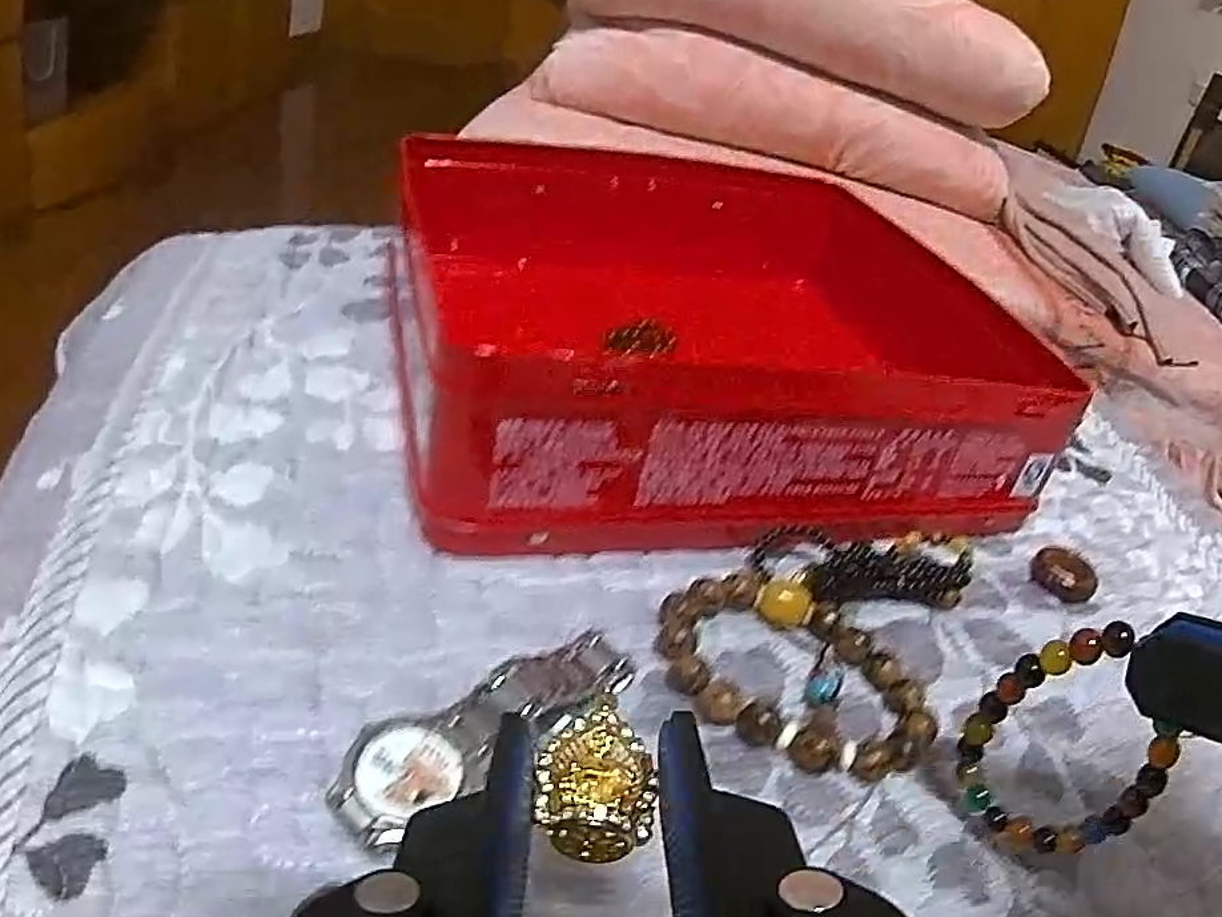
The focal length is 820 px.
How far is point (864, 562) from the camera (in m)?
0.26
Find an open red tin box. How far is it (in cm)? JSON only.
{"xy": [728, 406], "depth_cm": 22.7}
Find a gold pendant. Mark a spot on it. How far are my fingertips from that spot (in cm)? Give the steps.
Where the fingertips would meet: at (593, 739), depth ≈ 13.1 cm
Gold pendant: at (591, 792), depth ≈ 12.5 cm
Ahead = object depth − fingertip depth = 12.5 − 13.1 = -0.6 cm
Right of the fingertips ≈ 0.0 cm
Down from the fingertips ≈ 0.7 cm
Straight-line distance = √(ahead² + right² + down²) = √((-0.6)² + 0.0² + 0.7²) = 0.9 cm
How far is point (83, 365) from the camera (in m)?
0.28
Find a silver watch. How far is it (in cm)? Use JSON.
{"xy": [450, 737], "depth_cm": 17.9}
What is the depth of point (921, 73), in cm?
84.5
